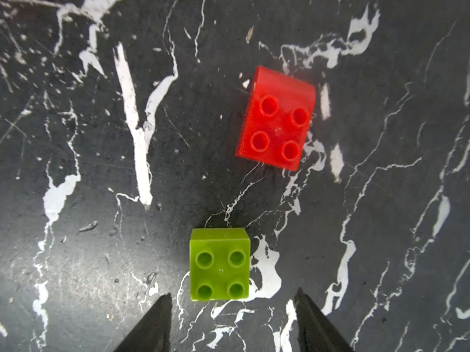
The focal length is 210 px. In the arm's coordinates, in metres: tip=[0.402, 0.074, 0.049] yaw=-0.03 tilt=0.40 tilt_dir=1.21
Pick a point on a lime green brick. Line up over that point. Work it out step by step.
Lime green brick: pixel (220, 246)
Where the gripper would land: (233, 290)
Gap right in the image ~ -0.007 m
Gap up in the image ~ 0.022 m
Image right, in the arm's axes = (cos(yaw), sin(yaw)) = (cos(-0.03), sin(-0.03)) = (1.000, -0.030)
Image up, in the arm's axes = (-sin(yaw), cos(yaw)) = (0.030, 1.000)
Move = gap right * image right + gap up * image up = -0.007 * (1.000, -0.030) + 0.022 * (0.030, 1.000) = (-0.006, 0.022) m
Goal = tip + move = (0.402, 0.074) + (-0.006, 0.022) = (0.396, 0.096) m
Distance to move = sqrt((-0.006)**2 + 0.022**2) = 0.023 m
Lined up already (within 0.02 m)? 0.023 >= 0.02, so no
